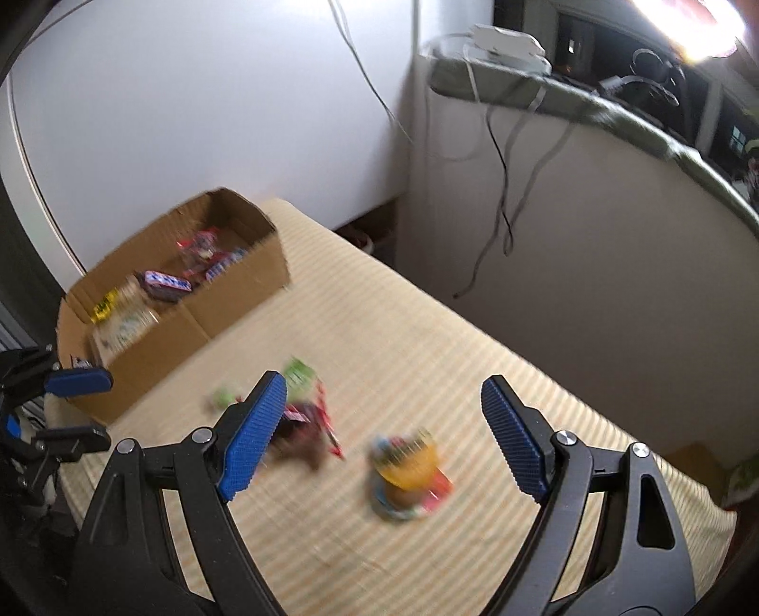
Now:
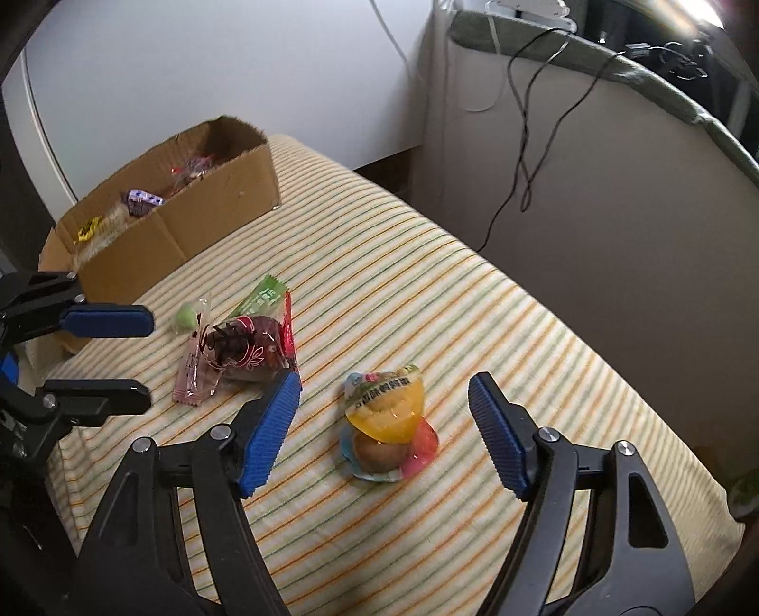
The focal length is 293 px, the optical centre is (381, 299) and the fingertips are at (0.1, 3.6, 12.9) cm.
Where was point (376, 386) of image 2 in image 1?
[401, 450]
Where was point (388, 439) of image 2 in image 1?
[410, 486]
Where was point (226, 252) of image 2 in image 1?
[247, 334]
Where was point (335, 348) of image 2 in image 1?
[362, 420]
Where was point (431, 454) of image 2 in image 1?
[445, 493]
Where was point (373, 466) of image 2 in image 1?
[402, 506]
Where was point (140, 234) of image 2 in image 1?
[169, 323]
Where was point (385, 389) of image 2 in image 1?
[408, 452]
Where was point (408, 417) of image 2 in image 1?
[427, 471]
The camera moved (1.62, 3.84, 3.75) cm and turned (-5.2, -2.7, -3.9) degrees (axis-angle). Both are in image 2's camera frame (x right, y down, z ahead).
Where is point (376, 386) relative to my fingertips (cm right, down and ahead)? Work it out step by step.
Same point in image 1: (401, 450)
Lens distortion: too large to triangulate
Depth by eye ≈ 13.3 cm
Right of the camera ≈ -0.2 cm
Down from the camera ≈ 4.1 cm
Offset = (right, down, depth) − fingertips = (-0.2, 4.1, 13.3) − (0.1, 3.6, 12.9) = (-0.3, 0.5, 0.4) cm
Between the fingers? yes
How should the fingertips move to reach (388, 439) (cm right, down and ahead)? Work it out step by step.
Same point in image 1: (410, 486)
Lens distortion: too large to triangulate
Depth by eye ≈ 11.6 cm
Right of the camera ≈ 0.3 cm
Down from the camera ≈ 6.0 cm
Offset = (right, down, depth) − fingertips = (0.3, 6.0, 11.6) − (0.1, 3.6, 12.9) = (0.2, 2.4, -1.3) cm
Between the fingers? no
